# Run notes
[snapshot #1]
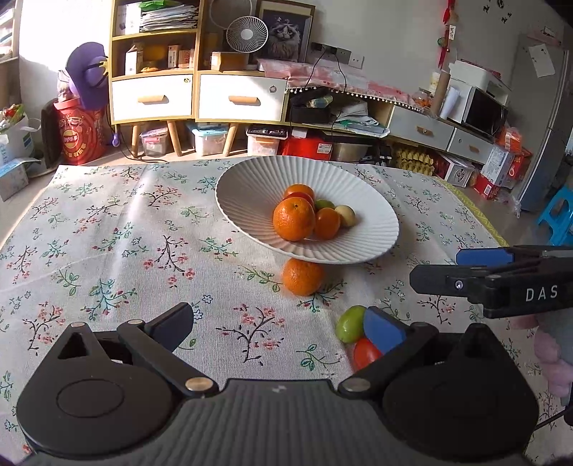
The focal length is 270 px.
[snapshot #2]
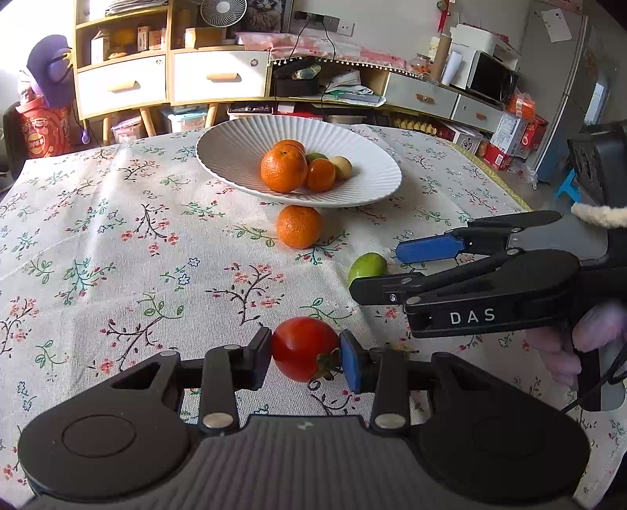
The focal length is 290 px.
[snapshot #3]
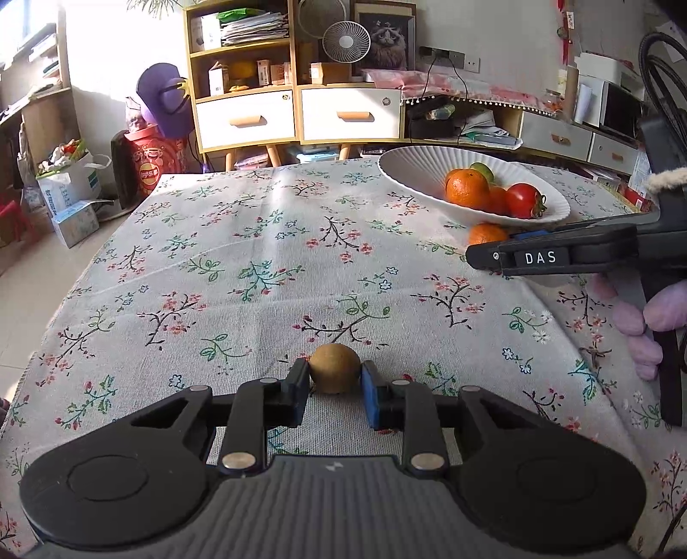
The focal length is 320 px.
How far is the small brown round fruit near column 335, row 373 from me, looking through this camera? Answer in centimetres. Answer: roughly 13.9 cm
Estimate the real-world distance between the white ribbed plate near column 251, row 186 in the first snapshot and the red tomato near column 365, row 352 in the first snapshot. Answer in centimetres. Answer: roughly 22.2 cm
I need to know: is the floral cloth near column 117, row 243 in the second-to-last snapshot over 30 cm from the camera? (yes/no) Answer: no
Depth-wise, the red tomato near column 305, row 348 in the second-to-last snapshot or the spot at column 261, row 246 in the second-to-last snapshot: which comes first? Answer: the red tomato near column 305, row 348 in the second-to-last snapshot
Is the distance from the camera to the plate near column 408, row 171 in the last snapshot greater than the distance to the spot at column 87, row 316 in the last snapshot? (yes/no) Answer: yes
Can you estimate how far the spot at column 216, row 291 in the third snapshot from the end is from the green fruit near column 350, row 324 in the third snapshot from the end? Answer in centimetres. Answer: roughly 11.6 cm
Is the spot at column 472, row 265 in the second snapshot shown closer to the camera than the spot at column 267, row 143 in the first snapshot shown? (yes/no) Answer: yes
